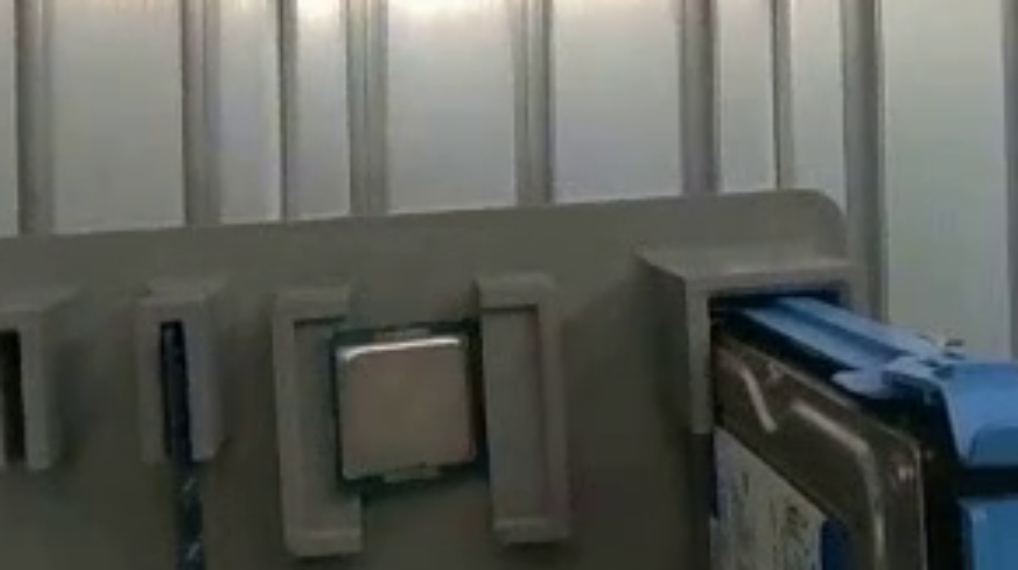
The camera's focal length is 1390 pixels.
Prompt: If the robot picked up the processor chip, would it need to carry it left or right to reach the disk?
Response: right

Prompt: Given a 6.9 cm finger opening, is the processor chip too wide? (Y/N)
Response: N

